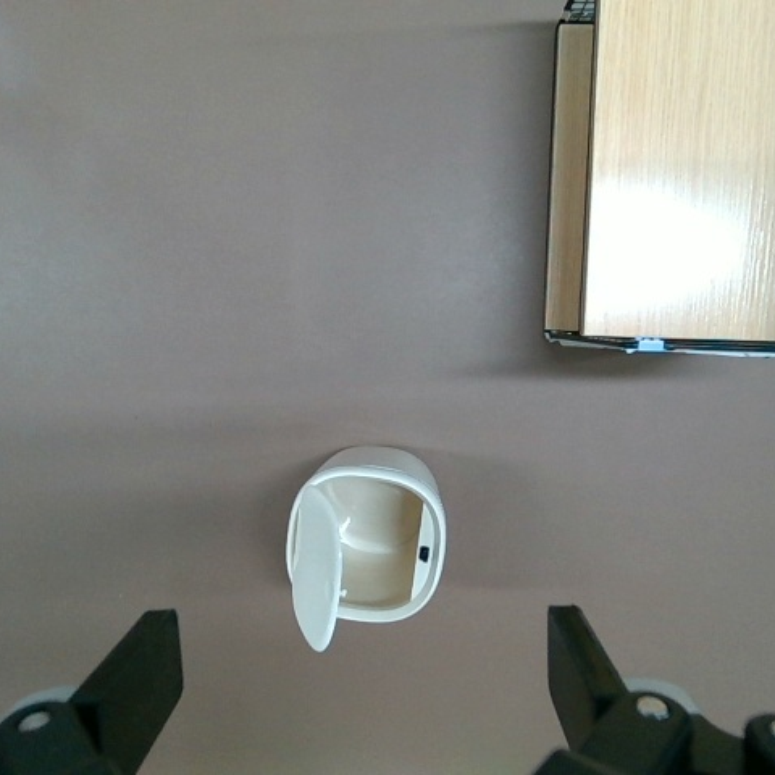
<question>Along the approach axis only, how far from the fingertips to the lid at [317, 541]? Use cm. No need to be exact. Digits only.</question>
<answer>35</answer>
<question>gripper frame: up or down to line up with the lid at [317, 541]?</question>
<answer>down</answer>
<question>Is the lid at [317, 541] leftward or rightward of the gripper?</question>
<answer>left</answer>
